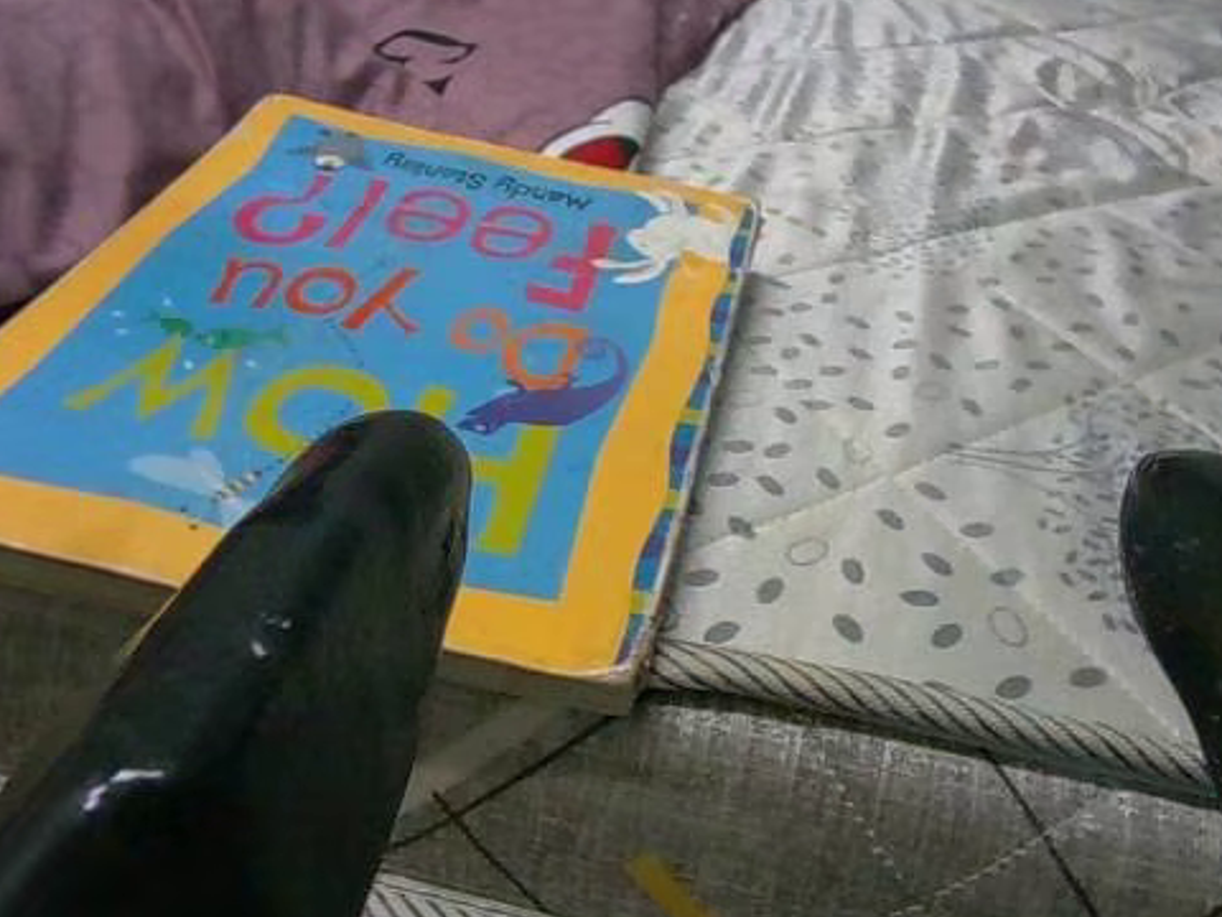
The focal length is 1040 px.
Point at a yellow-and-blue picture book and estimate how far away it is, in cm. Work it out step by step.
Location: (352, 362)
Opposite edges: (40, 295), (701, 451)
Apparent span = √((701 − 40)² + (451 − 295)²) = 679 px
Real span ≈ 17.0 cm
Distance = focal length × real span ÷ apparent span = 1040 × 17.0 ÷ 679 = 26.0 cm
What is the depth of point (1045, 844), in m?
0.21
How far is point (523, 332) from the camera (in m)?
0.28
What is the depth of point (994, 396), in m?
0.31
